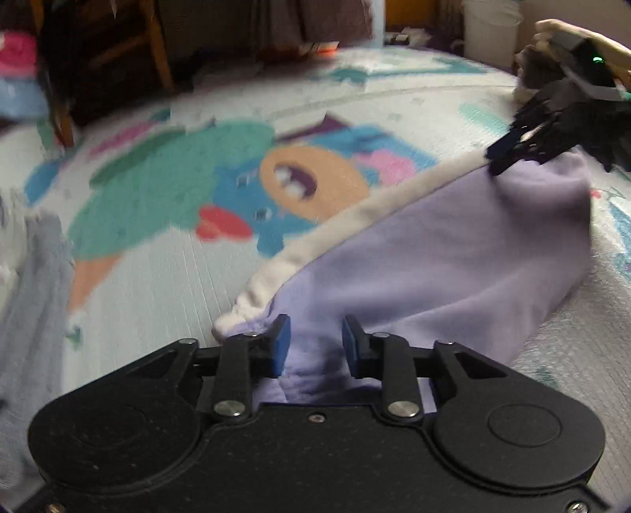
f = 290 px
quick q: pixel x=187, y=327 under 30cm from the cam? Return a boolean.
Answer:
True
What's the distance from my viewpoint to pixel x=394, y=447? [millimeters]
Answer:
It's 49mm away.
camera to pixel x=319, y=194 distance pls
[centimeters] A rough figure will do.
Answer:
Looks like 30cm.
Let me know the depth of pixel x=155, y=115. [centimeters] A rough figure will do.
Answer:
The depth is 60cm.
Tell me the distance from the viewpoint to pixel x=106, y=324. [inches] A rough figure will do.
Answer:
It's about 8in away.
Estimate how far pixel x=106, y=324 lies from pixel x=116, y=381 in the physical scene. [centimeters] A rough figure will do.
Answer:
It's about 20cm.
